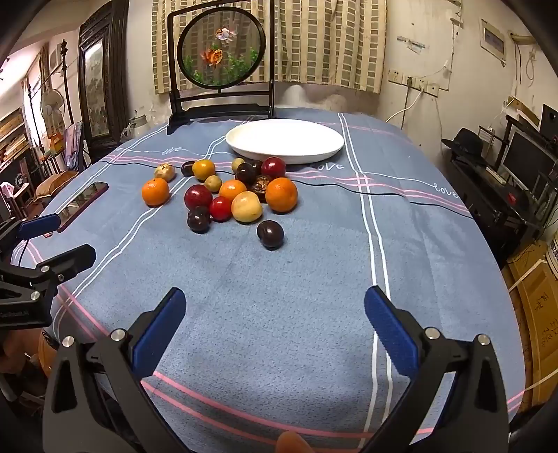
**Question:** Depth of the spot at pixel (288, 173) from the viewer?
**Answer:** 36.2 centimeters

**Question:** Depth of the spot at pixel (446, 314) from the viewer?
**Answer:** 15.6 centimeters

**Question:** Depth of the spot at pixel (225, 219) from the viewer?
**Answer:** 26.5 centimeters

**Question:** Depth of the spot at pixel (136, 189) from the viewer?
**Answer:** 33.6 centimeters

**Question:** Depth of the spot at pixel (162, 110) from the viewer?
**Answer:** 122.3 centimeters

**Question:** Depth of the spot at pixel (293, 113) from the viewer?
**Answer:** 66.4 centimeters

**Question:** Depth reading at the spot at pixel (167, 316)?
**Answer:** 8.1 centimeters

